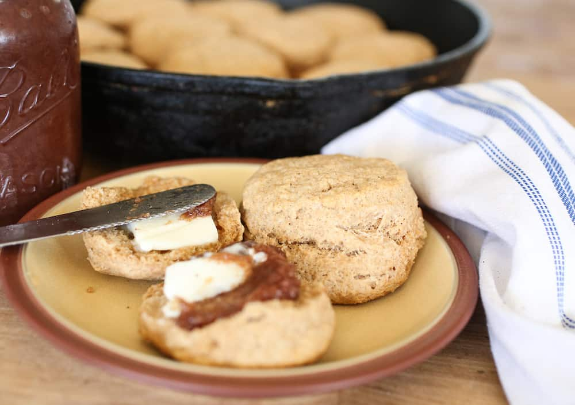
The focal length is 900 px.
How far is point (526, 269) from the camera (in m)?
0.346
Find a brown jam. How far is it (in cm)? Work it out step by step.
Position in the image: (247, 292)
Opposite edges: (178, 324), (293, 265)
Size in the image = sqrt((293 - 178)**2 + (324 - 265)**2) = 129 px
Real size ~ 4.4 cm
Depth = focal length * real size / size in the image = 900 * 4.4 / 129 = 30.7 cm
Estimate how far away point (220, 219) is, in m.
0.369
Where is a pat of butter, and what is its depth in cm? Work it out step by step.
Position in the image: (172, 232)
Opposite edges: (133, 234), (216, 230)
Size in the image = sqrt((216 - 133)**2 + (234 - 230)**2) = 83 px
Real size ~ 3.3 cm
Depth = focal length * real size / size in the image = 900 * 3.3 / 83 = 35.8 cm
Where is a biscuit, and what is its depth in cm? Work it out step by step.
Position in the image: (246, 332)
Opposite edges: (141, 334), (332, 330)
Size in the image = sqrt((332 - 141)**2 + (334 - 330)**2) = 191 px
Real size ~ 6.4 cm
Depth = focal length * real size / size in the image = 900 * 6.4 / 191 = 30.2 cm
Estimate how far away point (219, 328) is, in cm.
30.0
